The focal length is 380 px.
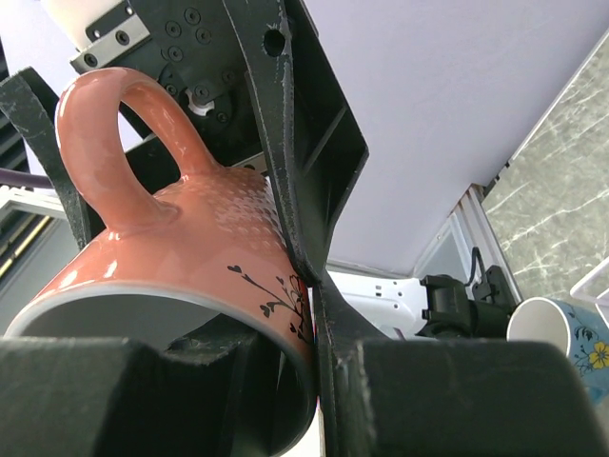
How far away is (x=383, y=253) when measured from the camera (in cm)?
88.6

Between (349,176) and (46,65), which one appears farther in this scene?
(46,65)

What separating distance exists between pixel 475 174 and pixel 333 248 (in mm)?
346

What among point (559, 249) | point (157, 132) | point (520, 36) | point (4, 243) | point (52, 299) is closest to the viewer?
point (52, 299)

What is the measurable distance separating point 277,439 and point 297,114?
0.361ft

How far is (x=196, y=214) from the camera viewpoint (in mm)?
107

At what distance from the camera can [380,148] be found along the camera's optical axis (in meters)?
0.693

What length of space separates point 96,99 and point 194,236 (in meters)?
0.040

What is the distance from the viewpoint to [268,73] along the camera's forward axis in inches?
4.86

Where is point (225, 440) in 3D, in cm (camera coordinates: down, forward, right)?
(3.7, 6.3, -1.5)

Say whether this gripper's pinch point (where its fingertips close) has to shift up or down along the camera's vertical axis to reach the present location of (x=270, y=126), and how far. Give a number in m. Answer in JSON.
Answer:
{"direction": "up", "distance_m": 0.051}

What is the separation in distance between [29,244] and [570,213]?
12.079 ft

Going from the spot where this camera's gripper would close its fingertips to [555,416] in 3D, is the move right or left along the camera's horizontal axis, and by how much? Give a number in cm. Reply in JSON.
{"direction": "right", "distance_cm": 2.5}

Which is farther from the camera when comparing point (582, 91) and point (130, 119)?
point (582, 91)

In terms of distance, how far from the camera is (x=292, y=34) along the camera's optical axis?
0.459 ft

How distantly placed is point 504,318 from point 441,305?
111mm

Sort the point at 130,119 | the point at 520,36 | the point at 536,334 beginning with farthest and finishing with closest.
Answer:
the point at 520,36, the point at 536,334, the point at 130,119

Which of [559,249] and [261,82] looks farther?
[559,249]

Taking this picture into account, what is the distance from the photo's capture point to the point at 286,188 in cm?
12.0

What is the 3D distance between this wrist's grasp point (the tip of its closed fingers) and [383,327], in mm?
393

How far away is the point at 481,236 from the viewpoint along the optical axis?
66.2cm

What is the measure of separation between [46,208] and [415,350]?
0.953m

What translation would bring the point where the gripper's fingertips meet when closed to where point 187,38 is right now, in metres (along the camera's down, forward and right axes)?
(-0.095, 0.003, -0.045)

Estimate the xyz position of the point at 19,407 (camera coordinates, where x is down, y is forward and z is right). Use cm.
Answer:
(1.5, 3.0, -2.4)

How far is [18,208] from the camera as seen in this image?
2.563 ft

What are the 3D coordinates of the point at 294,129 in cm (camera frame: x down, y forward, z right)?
(-3.4, 13.4, -0.6)

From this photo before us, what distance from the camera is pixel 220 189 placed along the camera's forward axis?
12.5cm
